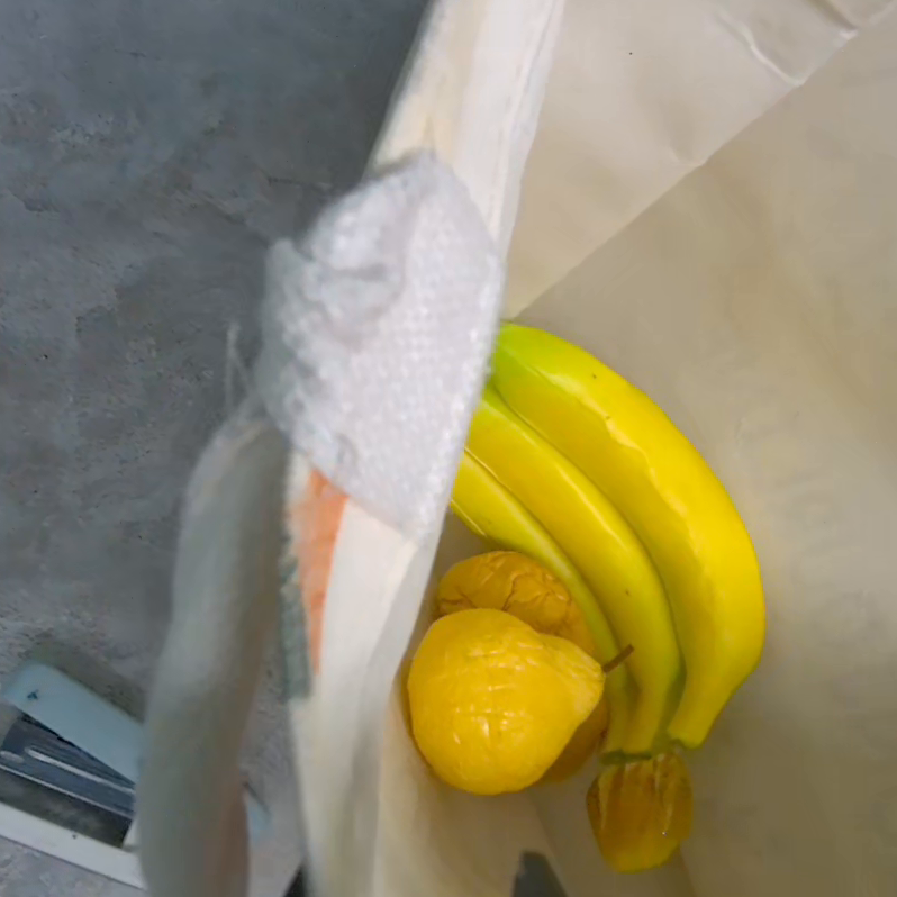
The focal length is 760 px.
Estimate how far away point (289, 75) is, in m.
0.43
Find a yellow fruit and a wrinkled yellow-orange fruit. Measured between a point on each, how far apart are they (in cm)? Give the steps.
Yellow fruit: pixel (583, 408), depth ≈ 25.5 cm
Wrinkled yellow-orange fruit: pixel (643, 791), depth ≈ 26.3 cm
Offset across the image ≈ 12.6 cm
Depth offset = 26.3 - 25.5 = 0.8 cm
Distance = √(offset across the image² + depth offset²) = √(12.6² + 0.8²) = 12.6 cm
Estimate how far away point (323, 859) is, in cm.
7.0
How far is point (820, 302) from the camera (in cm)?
23.6
